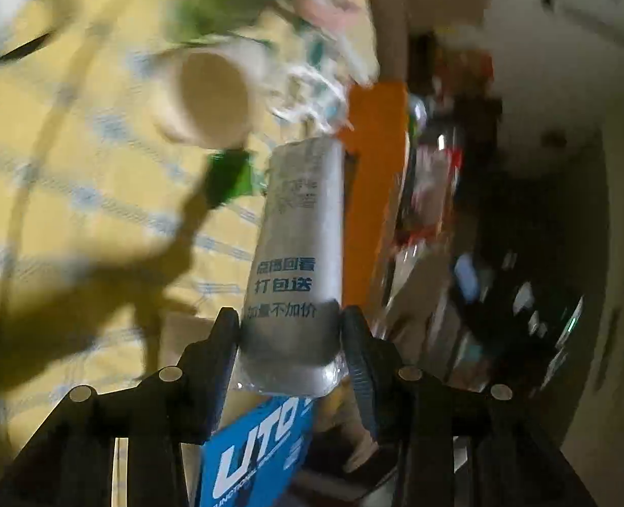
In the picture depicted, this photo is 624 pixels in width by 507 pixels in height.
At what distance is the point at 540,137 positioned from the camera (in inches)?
95.46

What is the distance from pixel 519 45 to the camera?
1.459 metres

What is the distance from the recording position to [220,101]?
110 millimetres

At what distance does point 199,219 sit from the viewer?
0.538 feet

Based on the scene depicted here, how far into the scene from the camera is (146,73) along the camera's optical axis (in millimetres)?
100

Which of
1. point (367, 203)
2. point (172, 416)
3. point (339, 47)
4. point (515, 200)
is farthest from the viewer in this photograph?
point (515, 200)

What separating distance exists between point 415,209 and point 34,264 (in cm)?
67.7

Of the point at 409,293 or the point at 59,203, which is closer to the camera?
the point at 59,203

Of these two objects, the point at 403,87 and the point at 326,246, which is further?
the point at 403,87

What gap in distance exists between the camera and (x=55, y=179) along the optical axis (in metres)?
0.077

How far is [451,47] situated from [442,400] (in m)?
2.393

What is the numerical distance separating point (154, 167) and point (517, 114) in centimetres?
315.8

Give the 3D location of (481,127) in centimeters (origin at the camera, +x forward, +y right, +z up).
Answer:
(216.9, 142.3, 100.8)

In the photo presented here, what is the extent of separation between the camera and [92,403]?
5.9cm

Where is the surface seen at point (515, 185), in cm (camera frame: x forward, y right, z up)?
(302.1, 237.7, 73.3)

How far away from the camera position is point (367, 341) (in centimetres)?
9.7

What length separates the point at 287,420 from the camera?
25.0cm

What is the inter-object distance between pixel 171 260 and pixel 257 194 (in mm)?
94

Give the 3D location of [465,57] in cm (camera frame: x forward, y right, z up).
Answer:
(168.4, 110.4, 133.3)

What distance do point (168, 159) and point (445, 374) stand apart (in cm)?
230.2

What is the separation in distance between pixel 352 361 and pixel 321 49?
0.772 feet

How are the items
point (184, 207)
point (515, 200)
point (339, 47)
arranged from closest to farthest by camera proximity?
1. point (184, 207)
2. point (339, 47)
3. point (515, 200)

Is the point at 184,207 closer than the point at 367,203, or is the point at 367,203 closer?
the point at 184,207
